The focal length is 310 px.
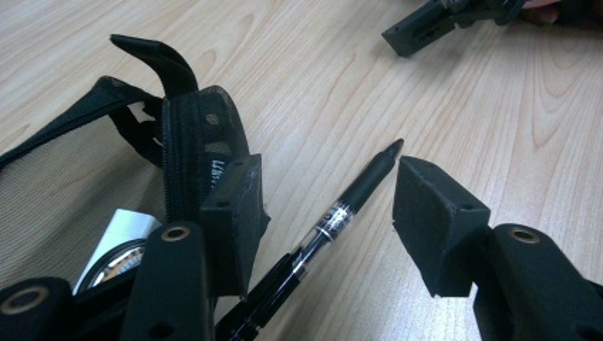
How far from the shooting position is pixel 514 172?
0.172 meters

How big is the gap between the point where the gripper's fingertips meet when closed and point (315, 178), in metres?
0.061

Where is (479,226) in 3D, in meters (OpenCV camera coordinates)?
(0.042, 0.013, 0.073)

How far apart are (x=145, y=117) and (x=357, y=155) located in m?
0.114

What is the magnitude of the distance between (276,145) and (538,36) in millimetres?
213

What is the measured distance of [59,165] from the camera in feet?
0.604

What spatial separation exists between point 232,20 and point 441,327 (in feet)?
0.821

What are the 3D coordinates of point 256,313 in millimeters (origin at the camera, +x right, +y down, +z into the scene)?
(-19, 61, 132)

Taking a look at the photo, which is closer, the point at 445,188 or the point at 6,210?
the point at 445,188

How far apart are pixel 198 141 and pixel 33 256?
12.6cm

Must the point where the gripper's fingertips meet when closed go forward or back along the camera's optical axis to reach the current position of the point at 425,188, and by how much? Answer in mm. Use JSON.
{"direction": "back", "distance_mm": 29}

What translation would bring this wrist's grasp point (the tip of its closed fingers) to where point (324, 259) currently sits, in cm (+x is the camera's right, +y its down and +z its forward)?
(0.2, 3.6, 3.9)

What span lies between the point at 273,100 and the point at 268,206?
0.249ft

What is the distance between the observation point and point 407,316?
0.138 meters

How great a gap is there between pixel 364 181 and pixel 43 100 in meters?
0.224

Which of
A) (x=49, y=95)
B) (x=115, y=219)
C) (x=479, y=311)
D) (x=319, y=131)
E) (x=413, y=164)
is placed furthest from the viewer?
(x=49, y=95)

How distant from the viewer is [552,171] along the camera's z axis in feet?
0.564

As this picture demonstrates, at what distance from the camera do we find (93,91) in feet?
0.413

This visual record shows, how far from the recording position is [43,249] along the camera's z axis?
0.520ft

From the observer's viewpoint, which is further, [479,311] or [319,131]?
[319,131]

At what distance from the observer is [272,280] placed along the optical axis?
13.9 cm

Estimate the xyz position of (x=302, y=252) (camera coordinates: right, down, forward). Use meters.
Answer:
(0.000, 0.038, 0.144)

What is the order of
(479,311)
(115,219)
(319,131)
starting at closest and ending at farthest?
(479,311) < (115,219) < (319,131)

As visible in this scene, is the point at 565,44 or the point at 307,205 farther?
the point at 565,44

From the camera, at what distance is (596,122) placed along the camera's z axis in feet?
0.614

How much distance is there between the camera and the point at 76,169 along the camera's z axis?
0.598 ft

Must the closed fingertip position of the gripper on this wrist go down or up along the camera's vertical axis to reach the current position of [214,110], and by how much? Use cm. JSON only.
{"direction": "up", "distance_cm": 3.2}
